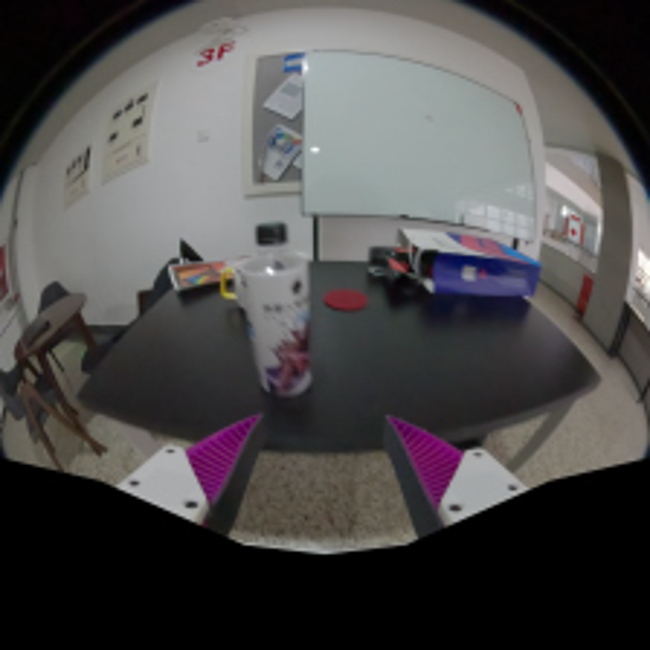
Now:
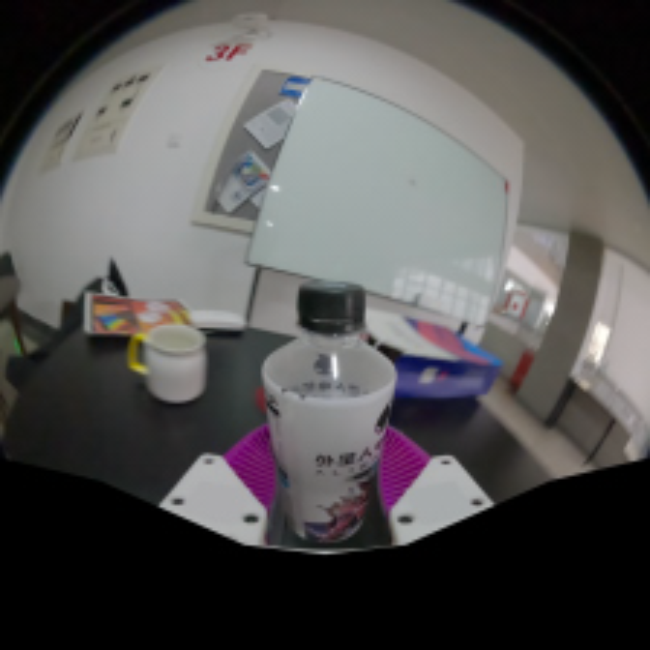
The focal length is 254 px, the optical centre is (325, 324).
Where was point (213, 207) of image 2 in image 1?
[261, 178]
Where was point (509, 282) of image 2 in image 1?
[564, 208]
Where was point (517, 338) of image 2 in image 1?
[580, 263]
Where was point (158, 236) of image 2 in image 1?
[217, 216]
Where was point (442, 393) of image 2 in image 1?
[486, 290]
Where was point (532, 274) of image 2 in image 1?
[582, 198]
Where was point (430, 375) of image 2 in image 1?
[470, 273]
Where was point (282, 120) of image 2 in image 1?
[296, 92]
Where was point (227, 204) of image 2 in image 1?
[273, 173]
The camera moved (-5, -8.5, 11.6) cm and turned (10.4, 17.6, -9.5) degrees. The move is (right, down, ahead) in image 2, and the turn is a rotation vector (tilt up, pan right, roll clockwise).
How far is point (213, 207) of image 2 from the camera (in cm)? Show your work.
In image 1: (261, 178)
Lens distortion: too large to triangulate
Depth ≈ 108.5 cm
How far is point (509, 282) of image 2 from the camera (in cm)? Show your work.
In image 1: (564, 208)
Lens distortion: too large to triangulate
Depth ≈ 376.5 cm
